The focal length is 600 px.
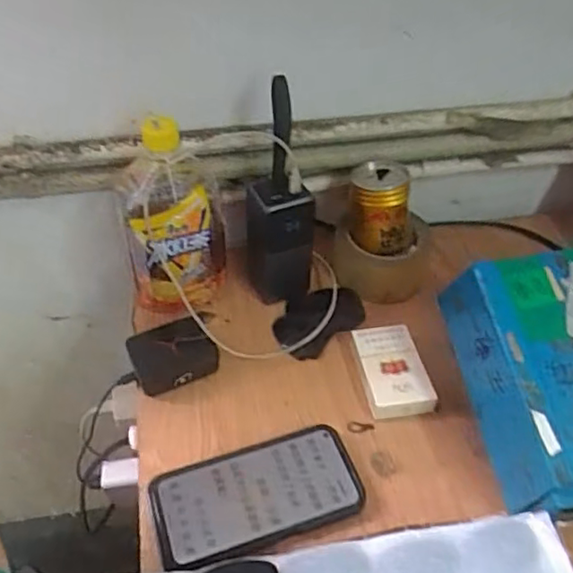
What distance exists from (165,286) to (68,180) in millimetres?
137

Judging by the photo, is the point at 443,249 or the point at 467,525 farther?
the point at 443,249

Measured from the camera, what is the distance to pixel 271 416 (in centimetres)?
54.7

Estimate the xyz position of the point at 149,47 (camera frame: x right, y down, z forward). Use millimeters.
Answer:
(-125, -218, 549)

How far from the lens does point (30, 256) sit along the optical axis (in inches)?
25.96

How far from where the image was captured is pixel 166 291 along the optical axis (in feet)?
1.923

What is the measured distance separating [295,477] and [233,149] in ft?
1.047

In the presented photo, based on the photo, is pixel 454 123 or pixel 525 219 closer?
pixel 454 123

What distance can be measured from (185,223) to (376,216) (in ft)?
0.631

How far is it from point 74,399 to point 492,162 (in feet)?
2.078

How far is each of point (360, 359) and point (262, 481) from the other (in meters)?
0.148

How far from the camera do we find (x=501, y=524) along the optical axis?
396 mm

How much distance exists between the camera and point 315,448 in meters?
0.511

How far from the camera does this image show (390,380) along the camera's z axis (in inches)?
21.68

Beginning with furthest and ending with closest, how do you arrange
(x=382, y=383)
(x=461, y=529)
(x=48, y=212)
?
(x=48, y=212) > (x=382, y=383) > (x=461, y=529)

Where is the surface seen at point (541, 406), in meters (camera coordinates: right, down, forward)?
(0.184, 0.087, 0.436)

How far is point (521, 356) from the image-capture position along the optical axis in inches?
17.80

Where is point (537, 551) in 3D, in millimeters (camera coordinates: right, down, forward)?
(160, 169, 383)

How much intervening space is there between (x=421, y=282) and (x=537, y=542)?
1.004ft

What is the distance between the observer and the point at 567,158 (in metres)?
0.708

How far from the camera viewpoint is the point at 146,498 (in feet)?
1.572

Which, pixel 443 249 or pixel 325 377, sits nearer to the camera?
pixel 325 377

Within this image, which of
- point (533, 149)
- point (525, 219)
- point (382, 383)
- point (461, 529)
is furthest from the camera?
point (525, 219)
